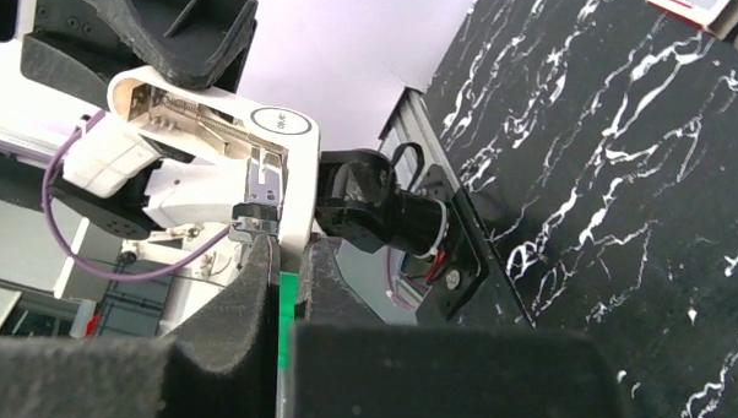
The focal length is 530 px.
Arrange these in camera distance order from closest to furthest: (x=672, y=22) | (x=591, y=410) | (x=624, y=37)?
(x=591, y=410) → (x=672, y=22) → (x=624, y=37)

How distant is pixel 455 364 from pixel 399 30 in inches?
30.09

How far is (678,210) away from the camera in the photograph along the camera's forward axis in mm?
326

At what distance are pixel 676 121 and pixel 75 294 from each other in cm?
100.0

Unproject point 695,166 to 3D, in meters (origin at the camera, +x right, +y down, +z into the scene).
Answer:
(0.189, -0.025, 0.323)

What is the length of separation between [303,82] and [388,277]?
1.039ft

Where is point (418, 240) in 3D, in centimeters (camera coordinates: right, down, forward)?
(4.9, 3.2, 54.5)

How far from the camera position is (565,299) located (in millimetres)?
386

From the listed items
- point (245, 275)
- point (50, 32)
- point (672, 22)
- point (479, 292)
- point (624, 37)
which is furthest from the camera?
point (479, 292)

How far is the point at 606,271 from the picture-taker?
0.361 meters

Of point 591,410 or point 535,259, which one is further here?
point 535,259

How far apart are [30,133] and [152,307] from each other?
2154 millimetres

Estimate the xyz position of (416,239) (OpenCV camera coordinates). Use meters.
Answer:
(0.046, 0.030, 0.543)

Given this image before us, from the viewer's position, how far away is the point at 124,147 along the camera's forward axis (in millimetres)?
463

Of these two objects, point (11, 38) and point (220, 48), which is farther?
point (11, 38)

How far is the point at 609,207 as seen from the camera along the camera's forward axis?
1.228 feet

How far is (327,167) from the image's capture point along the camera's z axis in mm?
520

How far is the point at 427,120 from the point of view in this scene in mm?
714

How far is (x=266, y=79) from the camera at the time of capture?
76.9 centimetres

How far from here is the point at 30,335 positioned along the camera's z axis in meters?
2.712

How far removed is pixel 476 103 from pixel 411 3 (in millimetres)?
220

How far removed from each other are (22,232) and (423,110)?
10.513ft

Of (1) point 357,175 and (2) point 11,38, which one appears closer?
(2) point 11,38
